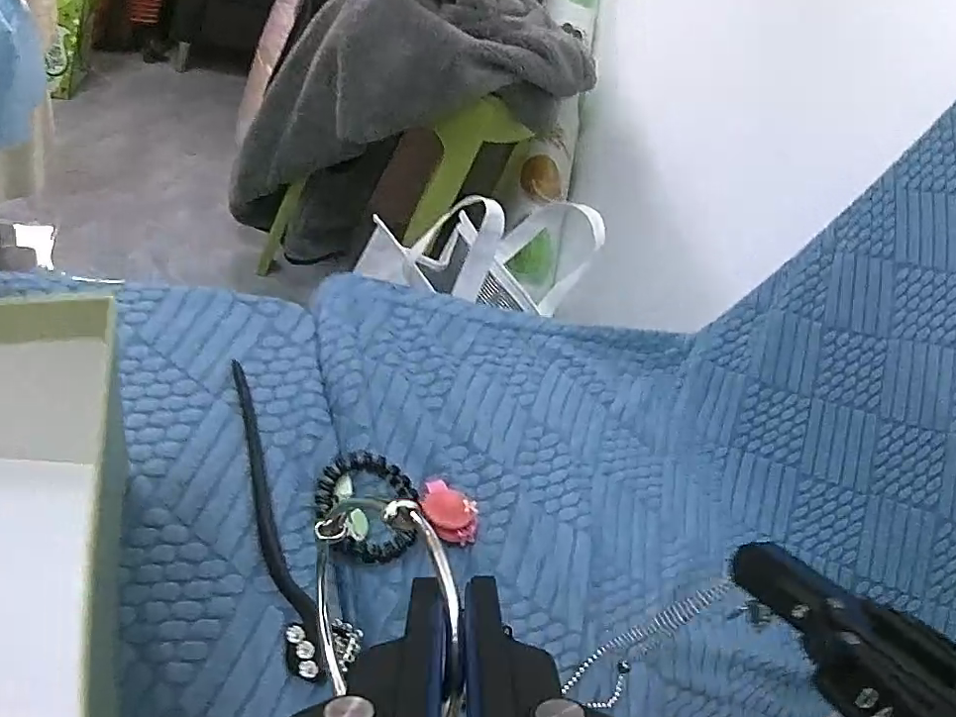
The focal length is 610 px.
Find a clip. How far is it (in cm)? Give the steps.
Pixel: (449, 514)
Opposite edges: (420, 493), (476, 533)
Apparent size = √((476 − 420)² + (533 − 493)²) = 69 px
Physical size ≈ 3.5 cm
Distance from the camera = focal length × physical size / apparent size = 610 × 3.5 / 69 = 30.9 cm
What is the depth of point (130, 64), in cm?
117.3
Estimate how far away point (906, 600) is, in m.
0.343
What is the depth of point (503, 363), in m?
0.416
